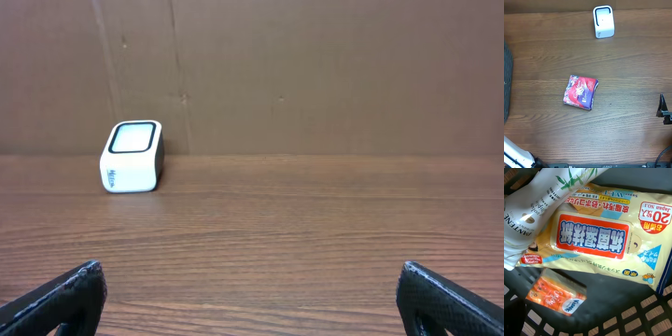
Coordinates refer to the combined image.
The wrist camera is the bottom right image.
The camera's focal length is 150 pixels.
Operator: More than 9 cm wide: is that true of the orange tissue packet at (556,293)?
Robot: No.
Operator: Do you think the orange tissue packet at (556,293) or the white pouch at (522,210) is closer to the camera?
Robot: white pouch
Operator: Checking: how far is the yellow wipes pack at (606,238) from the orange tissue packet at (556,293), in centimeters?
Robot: 11
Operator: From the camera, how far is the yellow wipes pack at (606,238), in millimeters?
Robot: 177
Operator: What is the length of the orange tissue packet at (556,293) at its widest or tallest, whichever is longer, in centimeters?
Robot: 7
